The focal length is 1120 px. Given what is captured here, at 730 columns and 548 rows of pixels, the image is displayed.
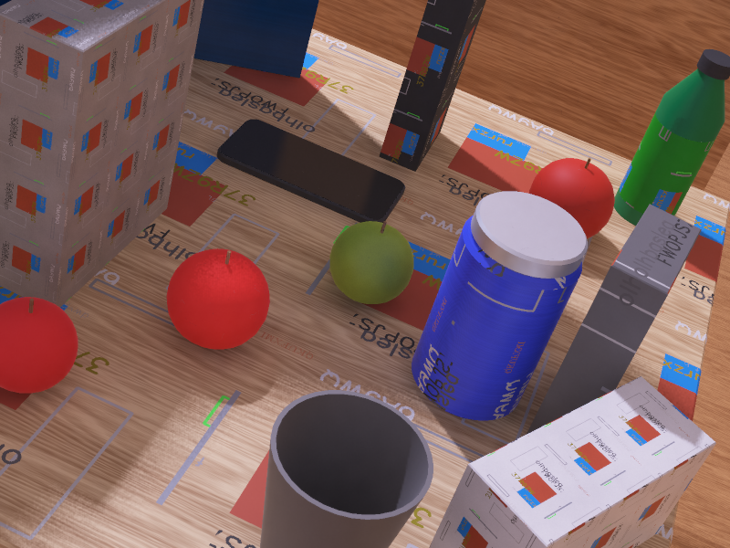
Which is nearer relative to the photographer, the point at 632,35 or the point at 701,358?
the point at 701,358

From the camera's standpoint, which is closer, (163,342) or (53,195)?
(53,195)

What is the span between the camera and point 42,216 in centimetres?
73.0

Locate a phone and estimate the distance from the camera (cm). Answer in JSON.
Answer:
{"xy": [311, 172], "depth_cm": 97.4}

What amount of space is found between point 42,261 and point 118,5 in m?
0.18

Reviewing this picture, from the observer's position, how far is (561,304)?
73.9 cm

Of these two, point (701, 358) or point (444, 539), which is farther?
point (701, 358)

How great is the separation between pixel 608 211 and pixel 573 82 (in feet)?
1.75

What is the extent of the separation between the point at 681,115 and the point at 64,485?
0.62 metres

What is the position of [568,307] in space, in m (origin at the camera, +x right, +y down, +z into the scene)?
(0.170, 0.028, 0.931)

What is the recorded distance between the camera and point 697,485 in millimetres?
1950

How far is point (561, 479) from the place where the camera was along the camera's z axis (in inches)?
25.26

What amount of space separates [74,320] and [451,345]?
0.26 m

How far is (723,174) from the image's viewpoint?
2.86m

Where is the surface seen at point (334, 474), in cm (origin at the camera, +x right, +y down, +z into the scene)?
(-1.8, 12.0, 66.8)

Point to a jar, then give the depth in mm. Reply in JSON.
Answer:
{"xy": [498, 304], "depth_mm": 726}

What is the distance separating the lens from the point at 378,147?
1049 mm

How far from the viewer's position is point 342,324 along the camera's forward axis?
2.762ft

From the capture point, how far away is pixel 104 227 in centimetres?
79.2
